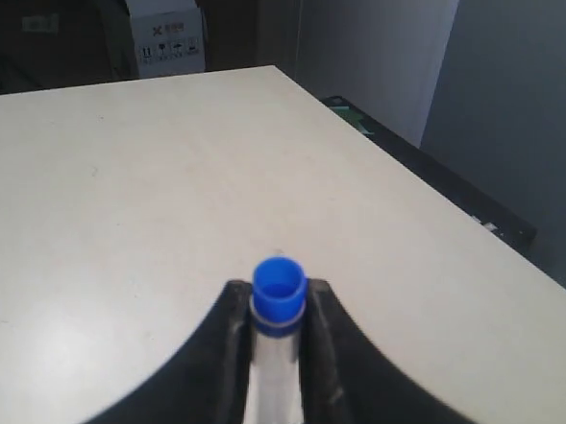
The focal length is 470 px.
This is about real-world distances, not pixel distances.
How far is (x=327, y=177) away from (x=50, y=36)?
1.429 meters

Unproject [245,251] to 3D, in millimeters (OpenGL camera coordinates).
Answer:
(-32, -34, -404)

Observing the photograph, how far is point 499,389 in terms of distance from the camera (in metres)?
0.317

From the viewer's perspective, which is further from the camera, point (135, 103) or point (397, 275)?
point (135, 103)

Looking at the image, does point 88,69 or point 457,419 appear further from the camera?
point 88,69

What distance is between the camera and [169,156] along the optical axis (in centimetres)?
51.9

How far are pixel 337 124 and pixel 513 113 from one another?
332 millimetres

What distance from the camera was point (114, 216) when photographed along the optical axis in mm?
429

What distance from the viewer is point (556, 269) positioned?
29.84 inches

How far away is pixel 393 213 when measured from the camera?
0.464 metres

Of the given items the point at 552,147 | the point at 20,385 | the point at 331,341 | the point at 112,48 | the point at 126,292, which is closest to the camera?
the point at 331,341

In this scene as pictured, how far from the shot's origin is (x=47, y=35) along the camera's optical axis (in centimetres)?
154.1

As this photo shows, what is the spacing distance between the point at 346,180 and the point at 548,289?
0.683ft

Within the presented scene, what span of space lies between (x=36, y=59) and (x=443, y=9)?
1317 millimetres

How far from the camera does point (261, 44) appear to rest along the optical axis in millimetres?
1682

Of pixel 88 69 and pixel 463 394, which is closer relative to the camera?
pixel 463 394

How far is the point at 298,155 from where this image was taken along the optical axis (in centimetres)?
54.1

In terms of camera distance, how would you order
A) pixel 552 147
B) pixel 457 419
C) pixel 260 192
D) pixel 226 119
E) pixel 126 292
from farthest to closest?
pixel 552 147 > pixel 226 119 > pixel 260 192 > pixel 126 292 > pixel 457 419

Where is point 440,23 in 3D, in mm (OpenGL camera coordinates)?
(289, 347, -862)

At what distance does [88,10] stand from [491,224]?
1.468 metres

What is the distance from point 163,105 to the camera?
62.2 cm

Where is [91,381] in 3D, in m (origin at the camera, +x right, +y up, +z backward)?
(-0.118, -0.104, -0.299)

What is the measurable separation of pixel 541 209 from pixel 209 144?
21.23 inches
